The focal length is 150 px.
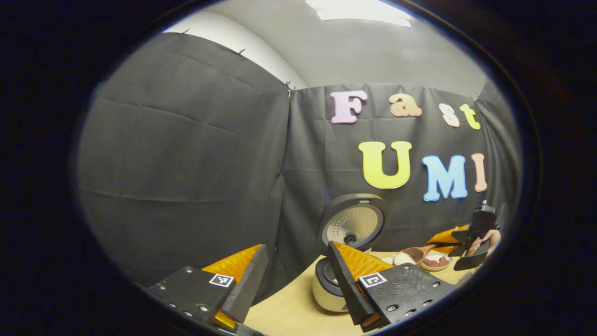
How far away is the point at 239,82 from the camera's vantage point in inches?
30.24

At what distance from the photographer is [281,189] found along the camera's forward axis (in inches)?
41.48

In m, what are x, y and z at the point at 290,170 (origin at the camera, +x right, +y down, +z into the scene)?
(-0.055, 0.002, 1.069)

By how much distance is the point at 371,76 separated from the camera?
209.5cm

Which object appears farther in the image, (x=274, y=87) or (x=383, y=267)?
(x=274, y=87)

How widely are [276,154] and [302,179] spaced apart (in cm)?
27.2

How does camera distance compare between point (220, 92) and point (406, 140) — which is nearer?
point (220, 92)

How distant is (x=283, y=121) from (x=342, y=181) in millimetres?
713

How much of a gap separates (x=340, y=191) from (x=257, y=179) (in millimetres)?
524

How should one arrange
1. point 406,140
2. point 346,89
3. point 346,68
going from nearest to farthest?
1. point 406,140
2. point 346,89
3. point 346,68

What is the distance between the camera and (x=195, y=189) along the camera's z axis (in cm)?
54.4

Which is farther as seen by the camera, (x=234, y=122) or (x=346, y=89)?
(x=346, y=89)

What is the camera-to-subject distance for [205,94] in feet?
1.863

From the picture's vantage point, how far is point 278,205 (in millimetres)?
1019

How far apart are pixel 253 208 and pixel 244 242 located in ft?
0.803

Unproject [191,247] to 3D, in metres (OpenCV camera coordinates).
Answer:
(-0.485, 0.400, 0.455)

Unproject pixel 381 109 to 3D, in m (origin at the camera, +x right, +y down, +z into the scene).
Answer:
(0.629, -0.518, 0.911)

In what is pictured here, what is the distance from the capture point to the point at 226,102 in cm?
69.8

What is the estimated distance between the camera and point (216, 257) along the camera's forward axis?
550mm

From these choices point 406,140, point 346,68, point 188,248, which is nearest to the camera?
point 188,248

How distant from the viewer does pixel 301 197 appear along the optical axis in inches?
39.43

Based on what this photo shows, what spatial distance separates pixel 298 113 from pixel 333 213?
1.050 metres

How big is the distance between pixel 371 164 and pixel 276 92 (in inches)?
40.06
